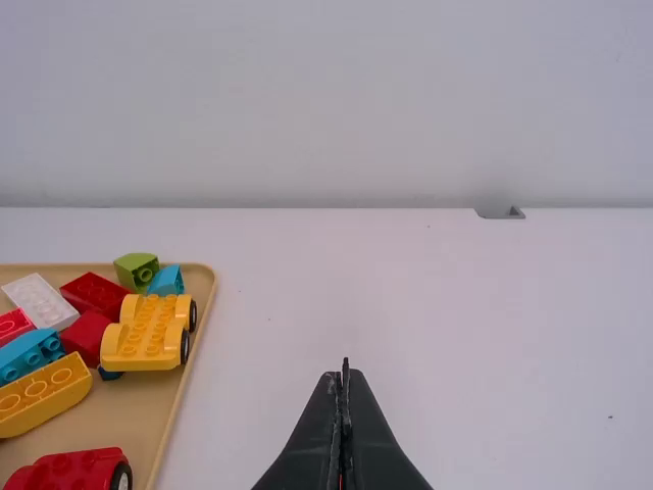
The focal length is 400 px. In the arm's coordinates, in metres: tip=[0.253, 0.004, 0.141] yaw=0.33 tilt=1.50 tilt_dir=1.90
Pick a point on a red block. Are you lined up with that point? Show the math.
Red block: at (92, 291)
Going straight down, the gripper lands: below the picture
Offset right in the picture ≈ -0.224 m
Offset up in the picture ≈ 0.231 m
Picture right, in the arm's axes = (cos(yaw), sin(yaw)) = (cos(0.33), sin(0.33)) = (0.946, 0.324)
Picture up, in the arm's axes = (-sin(yaw), cos(yaw)) = (-0.324, 0.946)
Move = offset right × picture right + offset up × picture up = -0.224 × (0.946, 0.324) + 0.231 × (-0.324, 0.946) = (-0.287, 0.146) m
Target = tip + move = (0.253, 0.004) + (-0.287, 0.146) = (-0.034, 0.150) m
Length of the move = √((-0.287)² + 0.146²) = 0.322 m
Lined up (within 0.02 m)? 0.322 ≥ 0.02, so no
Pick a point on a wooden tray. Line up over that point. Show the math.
Wooden tray: at (128, 412)
Going straight down, the gripper lands: below the picture
Offset right in the picture ≈ -0.152 m
Offset up in the picture ≈ 0.126 m
Picture right, in the arm's axes = (cos(yaw), sin(yaw)) = (cos(0.33), sin(0.33)) = (0.946, 0.324)
Picture up, in the arm's axes = (-sin(yaw), cos(yaw)) = (-0.324, 0.946)
Move = offset right × picture right + offset up × picture up = -0.152 × (0.946, 0.324) + 0.126 × (-0.324, 0.946) = (-0.185, 0.070) m
Target = tip + move = (0.253, 0.004) + (-0.185, 0.070) = (0.068, 0.074) m
Length of the move = √((-0.185)² + 0.070²) = 0.198 m
Lined up to begin with (within 0.02 m)? 0.198 ≥ 0.02, so no
